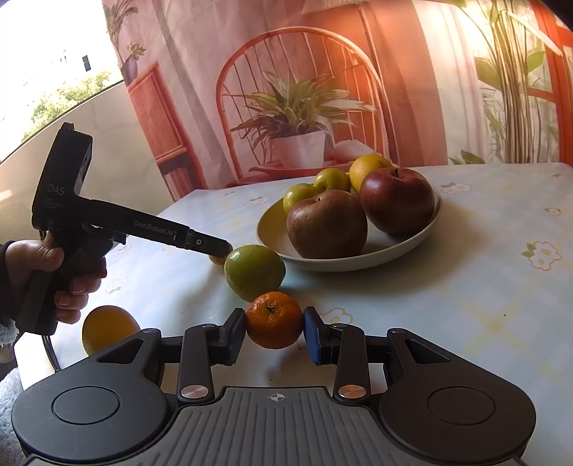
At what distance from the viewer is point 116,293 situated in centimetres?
31.5

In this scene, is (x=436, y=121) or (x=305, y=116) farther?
(x=305, y=116)

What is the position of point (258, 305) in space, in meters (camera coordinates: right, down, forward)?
(-0.008, 0.027, 0.129)

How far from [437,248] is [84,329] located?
0.301 m

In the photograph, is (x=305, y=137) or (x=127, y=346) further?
(x=305, y=137)

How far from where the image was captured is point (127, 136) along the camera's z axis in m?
0.873

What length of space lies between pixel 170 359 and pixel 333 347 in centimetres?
5.9

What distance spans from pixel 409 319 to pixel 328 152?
18.39 inches

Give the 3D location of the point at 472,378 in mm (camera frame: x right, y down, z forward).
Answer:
(53, 35, 51)

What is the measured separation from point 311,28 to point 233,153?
0.379m

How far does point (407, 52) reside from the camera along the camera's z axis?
350mm

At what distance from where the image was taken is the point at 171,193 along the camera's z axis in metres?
0.854

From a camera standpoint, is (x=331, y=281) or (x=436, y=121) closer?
(x=331, y=281)

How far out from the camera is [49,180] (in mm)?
146

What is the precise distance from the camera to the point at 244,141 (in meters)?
0.631

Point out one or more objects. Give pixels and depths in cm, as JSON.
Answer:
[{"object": "green apple", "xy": [254, 272], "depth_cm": 19.5}, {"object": "small tangerine", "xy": [274, 320], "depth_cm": 12.4}, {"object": "yellow-orange citrus", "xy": [107, 328], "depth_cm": 16.9}]

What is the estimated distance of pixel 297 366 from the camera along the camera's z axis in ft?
0.505

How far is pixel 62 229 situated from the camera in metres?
0.170
